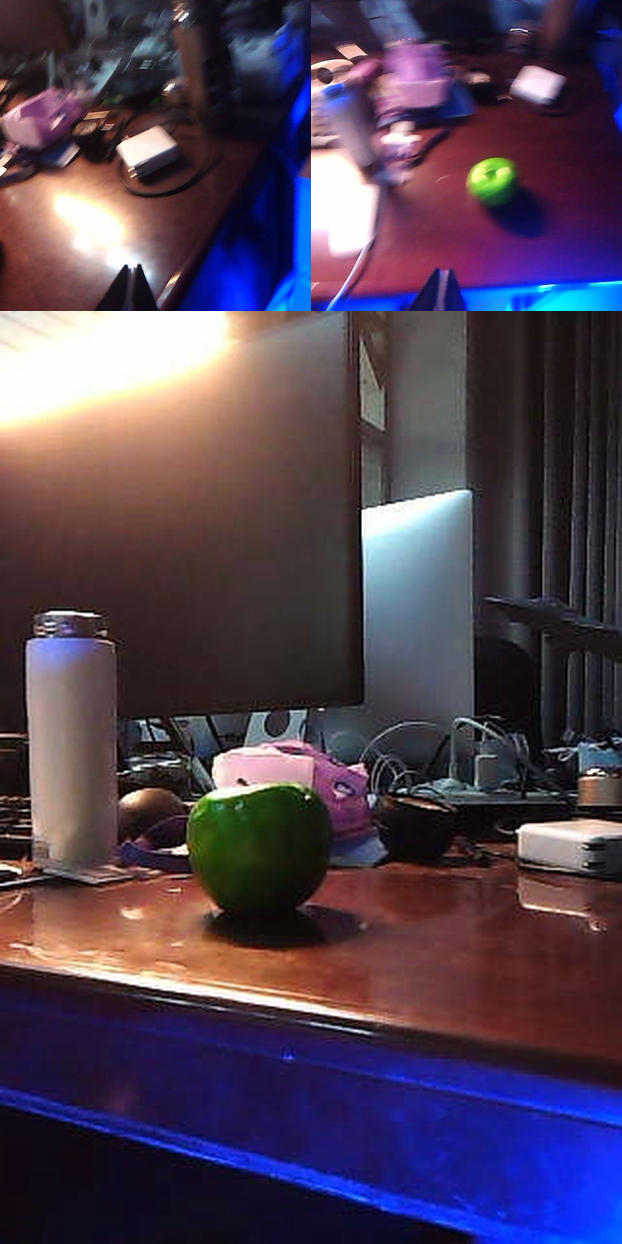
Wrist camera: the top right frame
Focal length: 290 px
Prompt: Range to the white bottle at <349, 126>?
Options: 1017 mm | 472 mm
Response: 472 mm

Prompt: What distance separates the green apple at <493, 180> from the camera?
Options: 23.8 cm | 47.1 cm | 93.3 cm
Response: 47.1 cm

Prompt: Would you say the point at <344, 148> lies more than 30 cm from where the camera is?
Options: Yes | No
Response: Yes

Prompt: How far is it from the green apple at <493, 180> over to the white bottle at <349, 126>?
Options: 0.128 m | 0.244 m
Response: 0.244 m

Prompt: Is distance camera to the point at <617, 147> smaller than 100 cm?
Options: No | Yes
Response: Yes

